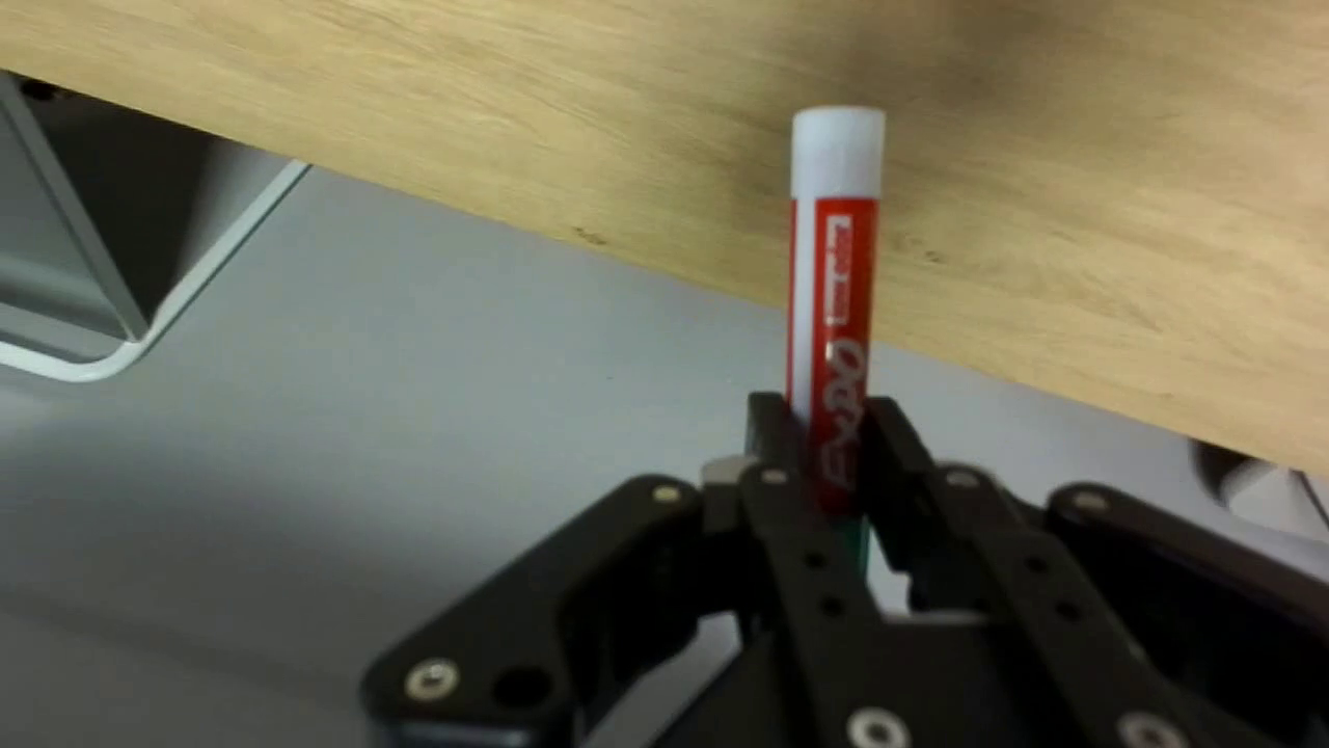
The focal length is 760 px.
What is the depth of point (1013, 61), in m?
0.402
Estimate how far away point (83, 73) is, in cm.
52.9
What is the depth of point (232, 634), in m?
0.642
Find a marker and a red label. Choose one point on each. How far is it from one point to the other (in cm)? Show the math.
Marker: pixel (837, 131), depth ~ 14.8 cm
Red label: pixel (846, 216), depth ~ 15.0 cm
Offset in the image plane ~ 1.6 cm
Depth offset = 15.0 - 14.8 = 0.2 cm
Distance = sqrt(offset in the image plane**2 + depth offset**2) = sqrt(1.6**2 + 0.2**2) = 1.6 cm
